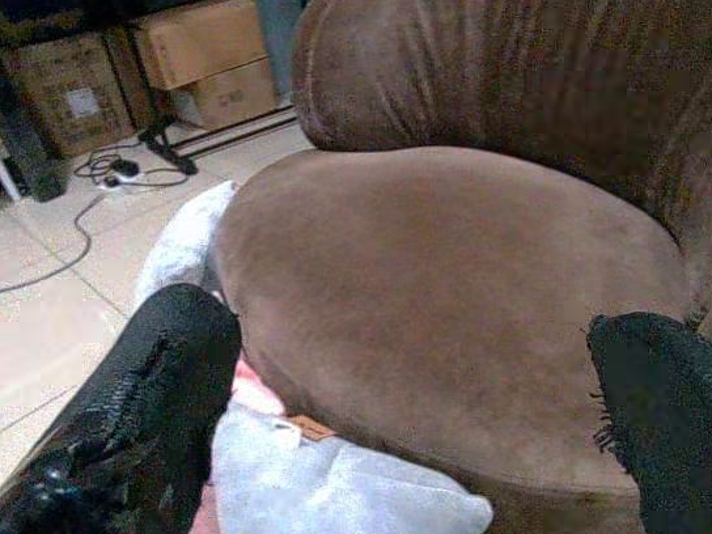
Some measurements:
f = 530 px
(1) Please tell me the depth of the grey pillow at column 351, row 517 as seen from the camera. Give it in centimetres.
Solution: It's roughly 40.1 cm from the lens.
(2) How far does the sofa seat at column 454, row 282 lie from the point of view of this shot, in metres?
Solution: I'd estimate 0.542 m.
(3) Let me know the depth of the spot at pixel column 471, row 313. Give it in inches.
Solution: Roughly 19.9 in.
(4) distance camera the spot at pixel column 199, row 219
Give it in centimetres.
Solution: Roughly 83.0 cm from the viewpoint.
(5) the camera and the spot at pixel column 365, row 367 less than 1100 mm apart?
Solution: Yes.
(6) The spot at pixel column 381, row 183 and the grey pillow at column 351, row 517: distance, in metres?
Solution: It's about 0.451 m.
